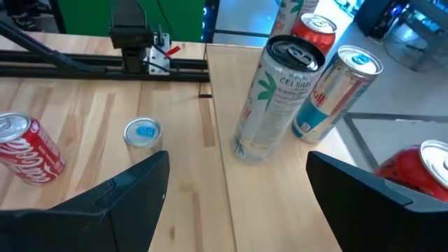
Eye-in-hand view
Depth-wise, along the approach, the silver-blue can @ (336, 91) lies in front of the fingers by 16.8 centimeters.
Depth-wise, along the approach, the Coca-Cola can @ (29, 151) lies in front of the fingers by 18.4 centimeters.
